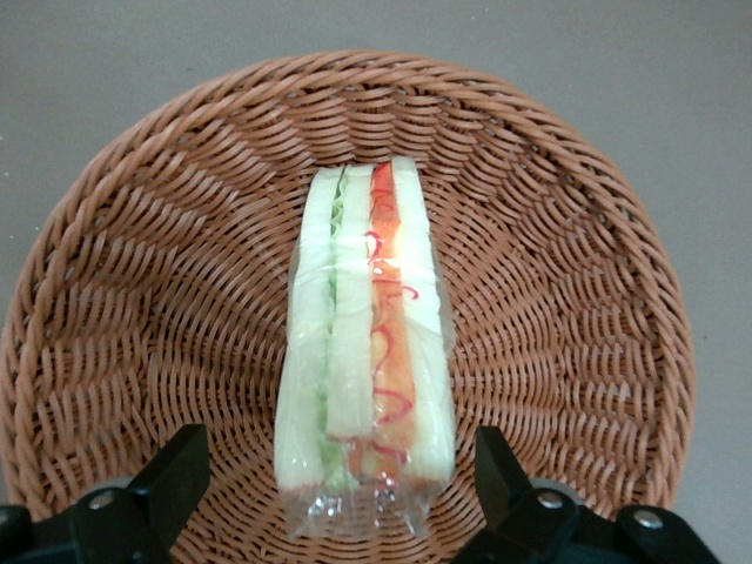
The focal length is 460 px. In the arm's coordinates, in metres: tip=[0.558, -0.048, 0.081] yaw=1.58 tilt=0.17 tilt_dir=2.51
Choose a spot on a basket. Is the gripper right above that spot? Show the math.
Basket: pixel (145, 323)
Spot straight below the gripper: (345, 434)
Error right in the picture ≈ -0.095 m
Error up in the picture ≈ 0.035 m
Picture right, in the arm's axes = (cos(yaw), sin(yaw)) = (cos(1.58), sin(1.58)) = (-0.009, 1.000)
Picture up, in the arm's axes = (-sin(yaw), cos(yaw)) = (-1.000, -0.009)
Move = error right * picture right + error up * picture up = -0.095 * (-0.009, 1.000) + 0.035 * (-1.000, -0.009) = (-0.034, -0.095) m
New position = tip + move = (0.558, -0.048) + (-0.034, -0.095) = (0.524, -0.143) m
Distance to move = sqrt((-0.034)^2 + (-0.095)^2) = 0.101 m
Lined up (within 0.02 m)? 0.101 >= 0.02, so no
